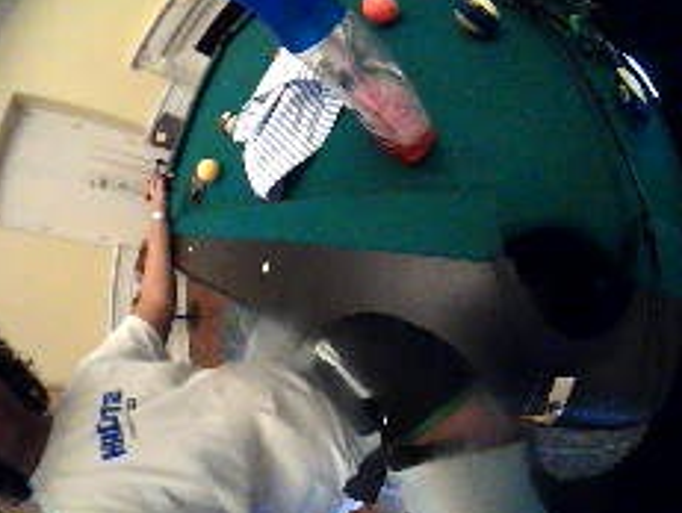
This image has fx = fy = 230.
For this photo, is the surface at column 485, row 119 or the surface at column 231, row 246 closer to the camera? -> the surface at column 485, row 119
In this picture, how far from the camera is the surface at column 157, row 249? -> ~48 cm
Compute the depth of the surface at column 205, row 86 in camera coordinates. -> ~82 cm
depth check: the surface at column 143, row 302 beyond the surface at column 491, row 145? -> yep
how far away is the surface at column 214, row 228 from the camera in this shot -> ~37 cm
